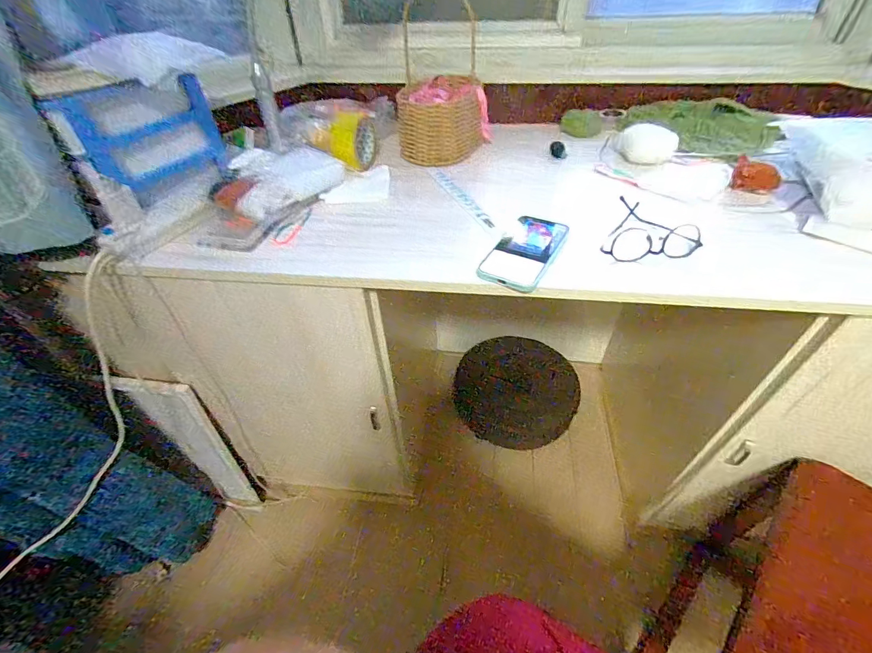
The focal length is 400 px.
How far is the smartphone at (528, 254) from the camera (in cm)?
55.3
